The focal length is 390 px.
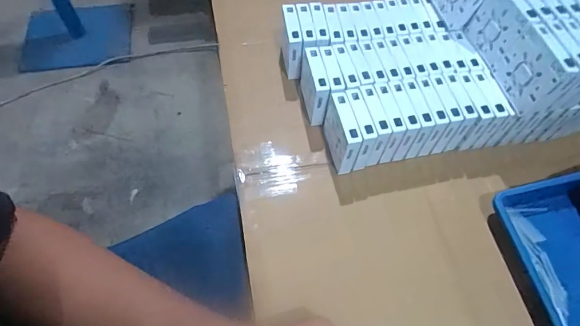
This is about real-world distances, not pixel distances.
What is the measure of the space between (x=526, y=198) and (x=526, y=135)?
4.52 inches

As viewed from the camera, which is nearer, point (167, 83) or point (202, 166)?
point (202, 166)

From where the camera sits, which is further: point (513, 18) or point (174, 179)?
point (174, 179)

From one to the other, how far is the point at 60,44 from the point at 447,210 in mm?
1859

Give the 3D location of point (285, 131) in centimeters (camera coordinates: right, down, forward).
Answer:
(-0.7, -5.3, 65.5)

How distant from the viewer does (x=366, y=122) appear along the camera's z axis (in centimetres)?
52.2

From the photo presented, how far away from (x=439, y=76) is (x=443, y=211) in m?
0.201

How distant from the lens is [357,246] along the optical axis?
588mm

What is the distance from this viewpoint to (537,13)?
0.509m

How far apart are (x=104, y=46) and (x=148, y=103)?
443mm

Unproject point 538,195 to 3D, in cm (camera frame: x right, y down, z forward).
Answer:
(33.6, 4.4, 52.5)

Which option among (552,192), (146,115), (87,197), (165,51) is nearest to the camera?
(552,192)

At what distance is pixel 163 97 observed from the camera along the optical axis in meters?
1.614

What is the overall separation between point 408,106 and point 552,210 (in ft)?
0.769

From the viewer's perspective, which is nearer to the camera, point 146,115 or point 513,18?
point 513,18

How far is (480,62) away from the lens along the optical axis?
0.584m

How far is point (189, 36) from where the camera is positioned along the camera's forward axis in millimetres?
1788

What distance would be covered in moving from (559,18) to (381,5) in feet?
0.824

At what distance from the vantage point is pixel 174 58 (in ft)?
5.650

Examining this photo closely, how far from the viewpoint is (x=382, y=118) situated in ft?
1.727

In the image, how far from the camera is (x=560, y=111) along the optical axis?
0.544 m

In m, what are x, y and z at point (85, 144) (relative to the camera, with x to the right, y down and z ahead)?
(-0.760, -0.069, 1.445)

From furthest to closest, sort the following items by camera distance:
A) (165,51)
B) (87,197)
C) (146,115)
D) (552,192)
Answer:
(165,51)
(146,115)
(87,197)
(552,192)
